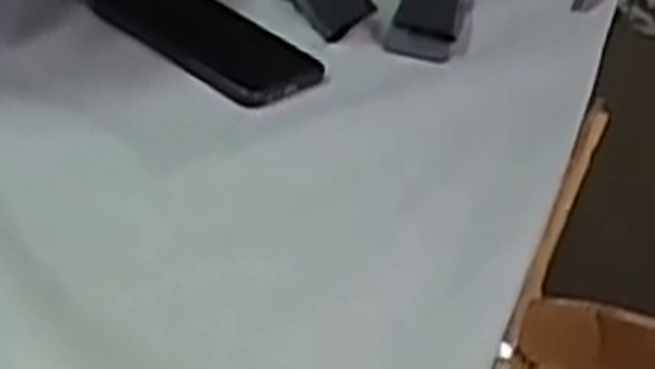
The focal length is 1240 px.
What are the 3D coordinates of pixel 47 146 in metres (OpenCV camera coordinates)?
(-0.158, -0.022, 0.692)

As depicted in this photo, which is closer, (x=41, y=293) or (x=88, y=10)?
(x=41, y=293)

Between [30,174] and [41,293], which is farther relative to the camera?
[30,174]

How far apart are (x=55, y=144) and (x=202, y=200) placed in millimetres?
97

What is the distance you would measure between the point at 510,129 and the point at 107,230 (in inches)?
14.09

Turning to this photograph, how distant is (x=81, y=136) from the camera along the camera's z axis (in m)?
0.704

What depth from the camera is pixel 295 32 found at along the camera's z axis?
0.844 meters

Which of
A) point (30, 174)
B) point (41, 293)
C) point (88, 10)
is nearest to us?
point (41, 293)

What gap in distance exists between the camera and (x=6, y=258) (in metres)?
0.617

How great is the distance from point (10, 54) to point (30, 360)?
272 millimetres

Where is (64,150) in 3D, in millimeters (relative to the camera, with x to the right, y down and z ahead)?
(-149, -20, 696)

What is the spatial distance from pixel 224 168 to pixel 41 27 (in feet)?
0.557

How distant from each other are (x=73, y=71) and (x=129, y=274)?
13.5cm

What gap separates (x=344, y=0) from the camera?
2.776 ft

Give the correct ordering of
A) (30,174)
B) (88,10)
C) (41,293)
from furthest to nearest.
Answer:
1. (88,10)
2. (30,174)
3. (41,293)

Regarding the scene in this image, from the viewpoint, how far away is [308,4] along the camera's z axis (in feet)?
2.798

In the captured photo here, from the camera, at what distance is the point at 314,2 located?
851mm

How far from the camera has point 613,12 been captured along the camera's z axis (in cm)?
96.6

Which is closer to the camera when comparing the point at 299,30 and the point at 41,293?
the point at 41,293

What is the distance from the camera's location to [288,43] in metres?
0.834

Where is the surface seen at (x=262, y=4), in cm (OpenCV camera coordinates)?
(-4.5, -12.4, 86.5)

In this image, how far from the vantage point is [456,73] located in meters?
0.858

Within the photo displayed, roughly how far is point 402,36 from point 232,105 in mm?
135
